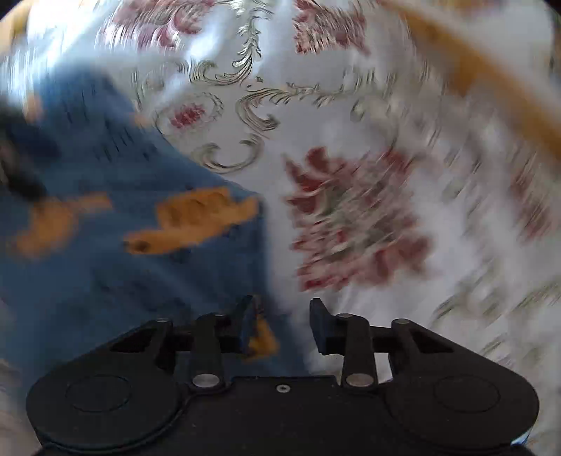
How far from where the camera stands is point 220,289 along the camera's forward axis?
143mm

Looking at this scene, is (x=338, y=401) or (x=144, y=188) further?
(x=144, y=188)

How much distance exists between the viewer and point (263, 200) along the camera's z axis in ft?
0.648

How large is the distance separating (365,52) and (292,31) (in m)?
0.105

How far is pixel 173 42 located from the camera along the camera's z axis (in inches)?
9.08

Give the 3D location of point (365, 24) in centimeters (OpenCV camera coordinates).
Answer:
(13.6, -36.5, 31.1)

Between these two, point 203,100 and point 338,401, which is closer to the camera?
point 338,401

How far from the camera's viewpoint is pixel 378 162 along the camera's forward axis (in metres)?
0.256

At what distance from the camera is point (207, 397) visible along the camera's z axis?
1.97 inches

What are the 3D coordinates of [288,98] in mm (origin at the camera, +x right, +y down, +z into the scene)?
(6, -169, 275)

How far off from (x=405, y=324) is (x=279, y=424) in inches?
2.46

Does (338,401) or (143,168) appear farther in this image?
(143,168)

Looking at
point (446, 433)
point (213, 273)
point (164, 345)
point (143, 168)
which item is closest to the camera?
point (446, 433)

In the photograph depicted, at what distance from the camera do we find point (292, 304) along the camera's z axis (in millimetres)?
158

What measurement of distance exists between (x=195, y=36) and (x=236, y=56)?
0.212 ft

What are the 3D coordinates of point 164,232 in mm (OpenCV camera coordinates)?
(-70, -6, 144)

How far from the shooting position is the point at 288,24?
0.277 metres

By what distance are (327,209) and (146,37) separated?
303mm

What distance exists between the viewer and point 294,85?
0.920 ft

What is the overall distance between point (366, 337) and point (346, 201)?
15.0cm

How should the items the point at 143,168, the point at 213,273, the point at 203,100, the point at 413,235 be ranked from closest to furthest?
the point at 213,273 < the point at 143,168 < the point at 413,235 < the point at 203,100

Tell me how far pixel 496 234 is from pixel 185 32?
44.9 centimetres

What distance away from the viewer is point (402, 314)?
0.548ft
